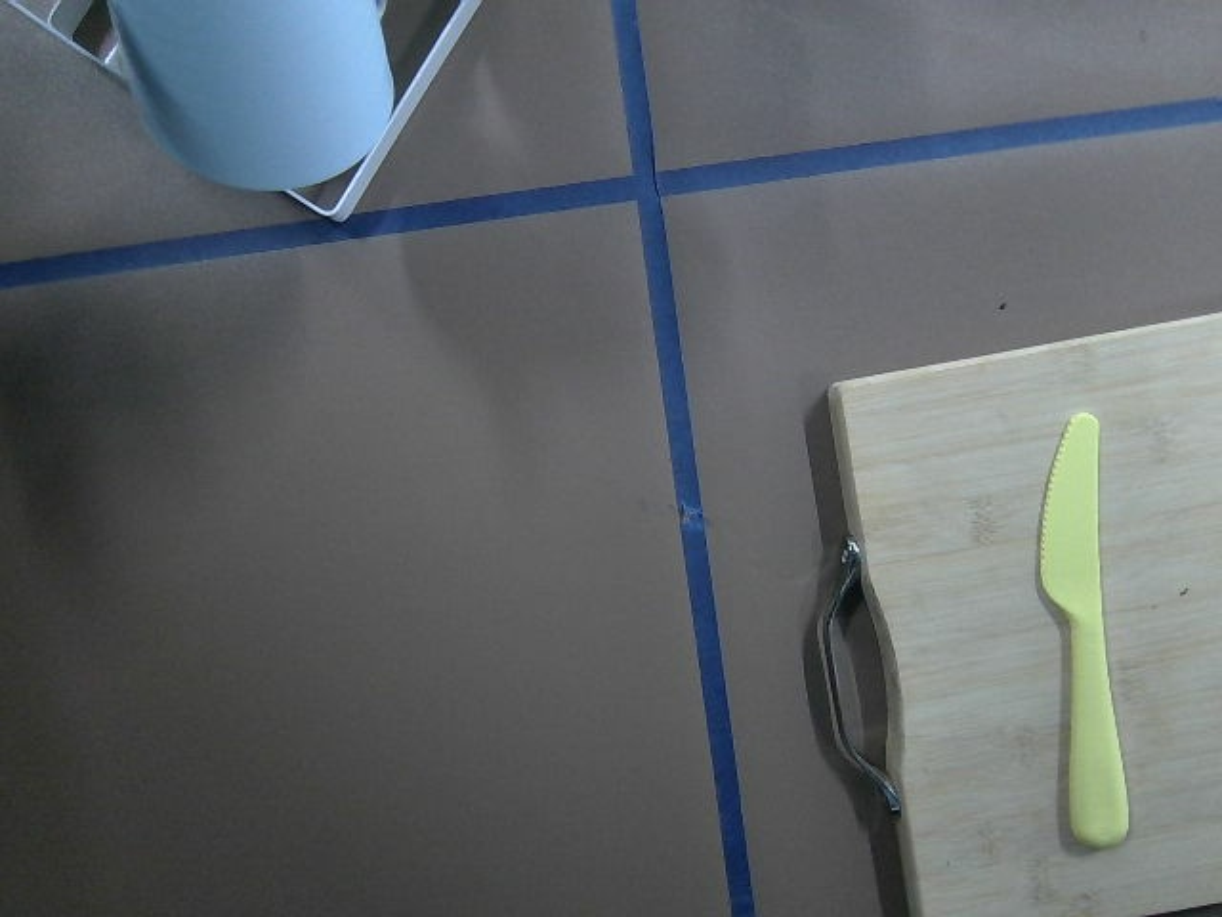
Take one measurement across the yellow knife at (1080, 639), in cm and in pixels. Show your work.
Physical size ≈ 16.6 cm
Edges: (1064, 428), (1096, 849)
Apparent size = √((1096 − 1064)² + (849 − 428)²) = 422 px
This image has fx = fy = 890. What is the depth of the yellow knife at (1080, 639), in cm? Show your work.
Distance = focal length × physical size ÷ apparent size = 890 × 16.6 ÷ 422 = 35.0 cm
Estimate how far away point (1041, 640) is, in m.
0.348
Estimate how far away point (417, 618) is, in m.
0.362
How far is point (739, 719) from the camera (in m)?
0.365
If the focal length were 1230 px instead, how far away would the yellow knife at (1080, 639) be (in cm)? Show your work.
Distance = focal length × physical size ÷ apparent size = 1230 × 16.6 ÷ 422 = 48.4 cm
